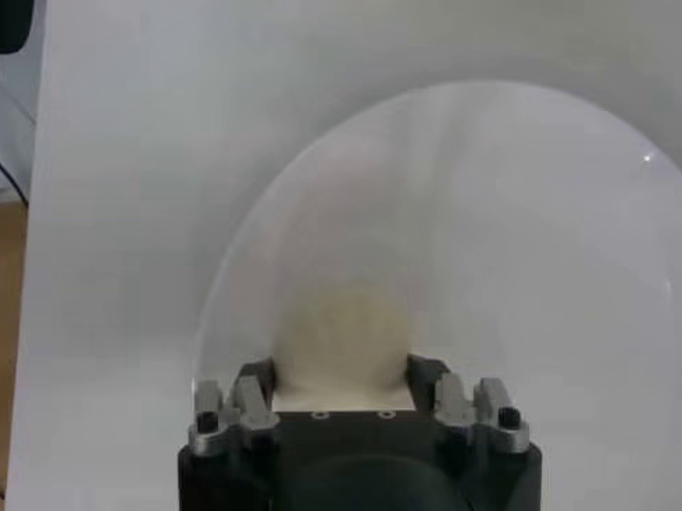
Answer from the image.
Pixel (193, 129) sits 23 centimeters from the camera.
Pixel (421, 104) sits 23 centimeters from the camera.
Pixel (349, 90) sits 25 centimeters from the camera.
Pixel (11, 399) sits 87 centimeters from the camera.
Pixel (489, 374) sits 26 centimeters from the camera.
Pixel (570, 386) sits 27 centimeters from the camera.
